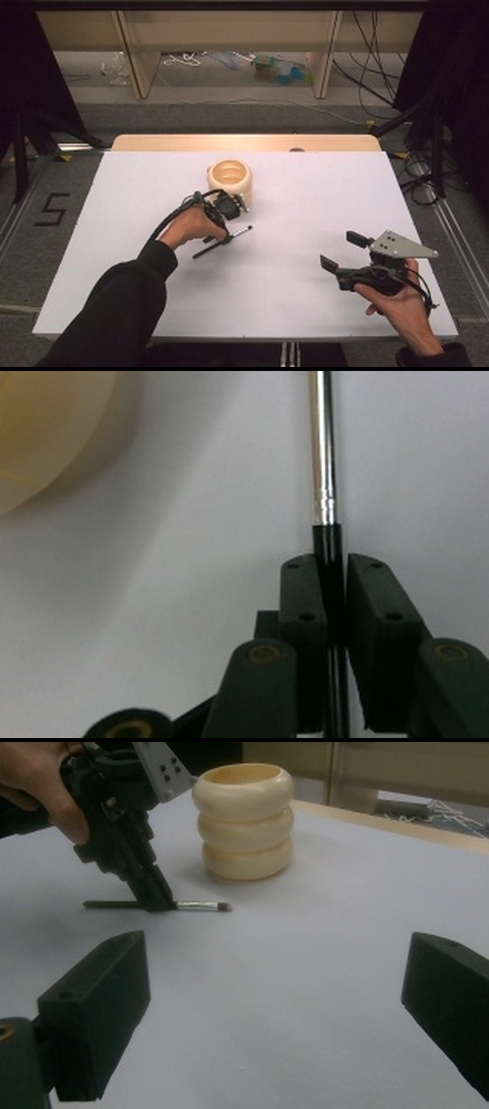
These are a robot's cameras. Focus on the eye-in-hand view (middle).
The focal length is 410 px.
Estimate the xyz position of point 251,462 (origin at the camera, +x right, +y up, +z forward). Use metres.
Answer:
(0.002, 0.025, 0.110)

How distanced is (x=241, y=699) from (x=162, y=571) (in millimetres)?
64

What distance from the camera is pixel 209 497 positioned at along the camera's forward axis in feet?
0.369

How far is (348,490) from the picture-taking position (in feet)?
0.351

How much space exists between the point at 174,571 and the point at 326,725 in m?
0.057

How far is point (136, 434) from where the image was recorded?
0.375 feet

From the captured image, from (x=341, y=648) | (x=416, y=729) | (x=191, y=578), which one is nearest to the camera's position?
(x=416, y=729)

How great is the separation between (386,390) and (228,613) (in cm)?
7.3

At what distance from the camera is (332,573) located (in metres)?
0.095

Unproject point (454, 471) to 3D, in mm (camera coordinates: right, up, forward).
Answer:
(56, 22, 102)

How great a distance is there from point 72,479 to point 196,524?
3.6 centimetres

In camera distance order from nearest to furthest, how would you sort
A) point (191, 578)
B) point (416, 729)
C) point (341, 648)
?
1. point (416, 729)
2. point (341, 648)
3. point (191, 578)

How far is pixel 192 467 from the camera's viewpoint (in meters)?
0.113

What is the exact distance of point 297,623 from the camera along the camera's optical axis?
0.071 m

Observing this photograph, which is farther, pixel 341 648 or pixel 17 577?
pixel 17 577

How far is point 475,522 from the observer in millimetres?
102

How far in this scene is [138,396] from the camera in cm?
11.3

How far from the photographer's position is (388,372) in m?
0.103

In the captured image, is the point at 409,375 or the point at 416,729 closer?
the point at 416,729

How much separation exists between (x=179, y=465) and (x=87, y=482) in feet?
0.084

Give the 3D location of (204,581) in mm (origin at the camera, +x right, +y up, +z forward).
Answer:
(-11, -7, 114)

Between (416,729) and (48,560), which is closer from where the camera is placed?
(416,729)
